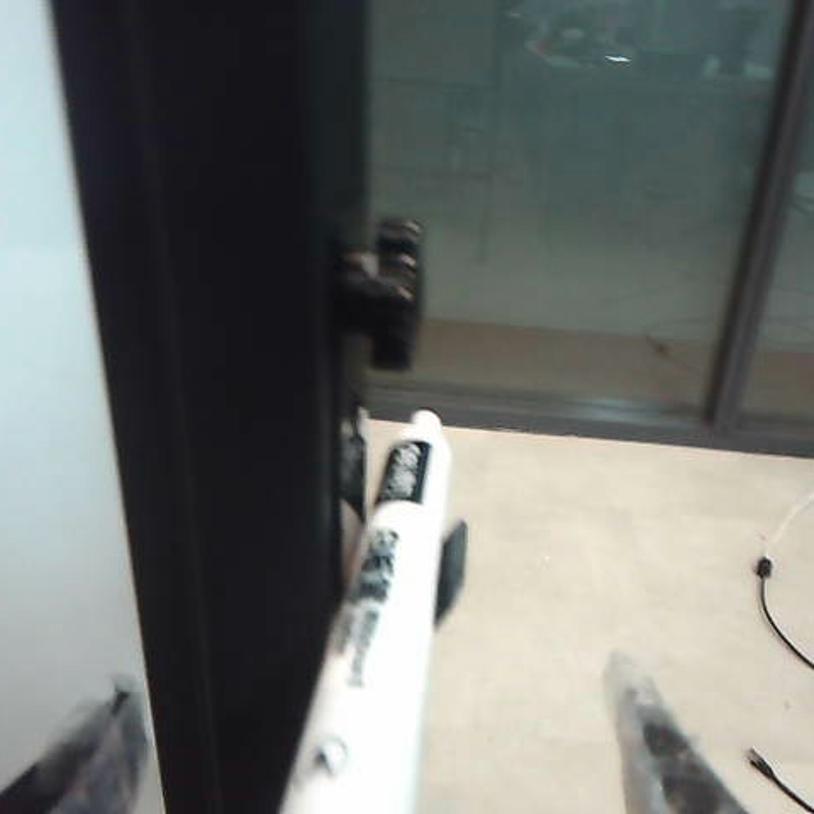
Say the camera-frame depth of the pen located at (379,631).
approx. 107mm

